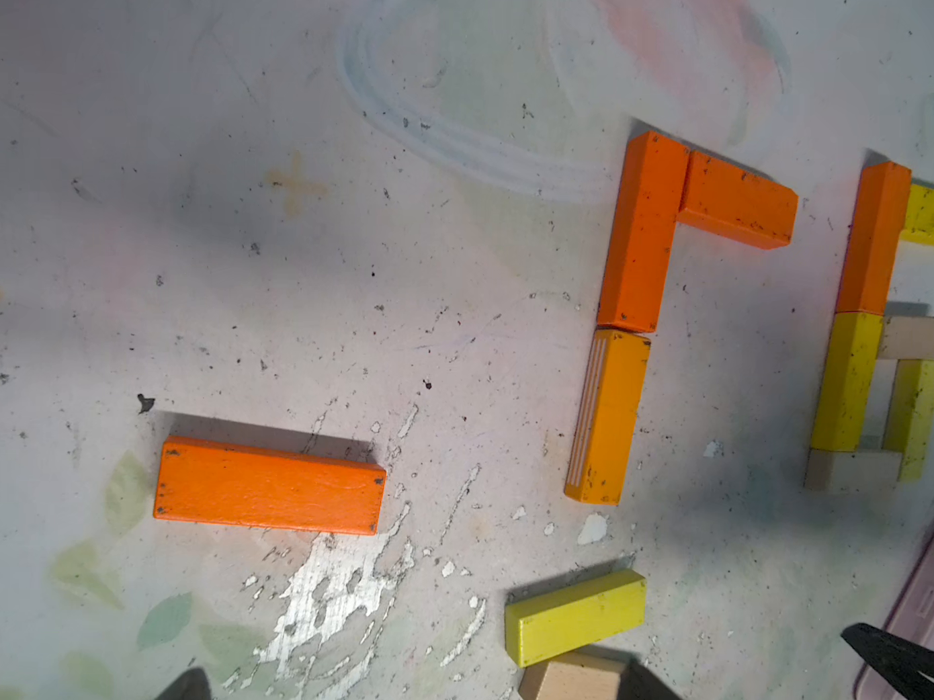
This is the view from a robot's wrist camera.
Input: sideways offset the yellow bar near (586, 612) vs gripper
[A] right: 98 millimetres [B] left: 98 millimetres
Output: A
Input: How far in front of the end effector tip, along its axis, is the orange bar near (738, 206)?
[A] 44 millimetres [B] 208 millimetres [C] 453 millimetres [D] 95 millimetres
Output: B
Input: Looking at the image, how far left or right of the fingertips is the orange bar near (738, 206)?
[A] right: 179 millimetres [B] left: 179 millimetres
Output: A
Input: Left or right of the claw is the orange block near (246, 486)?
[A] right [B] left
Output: B
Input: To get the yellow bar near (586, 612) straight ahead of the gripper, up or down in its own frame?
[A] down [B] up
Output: A
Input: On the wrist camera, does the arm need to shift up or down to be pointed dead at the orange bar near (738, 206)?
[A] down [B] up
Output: B
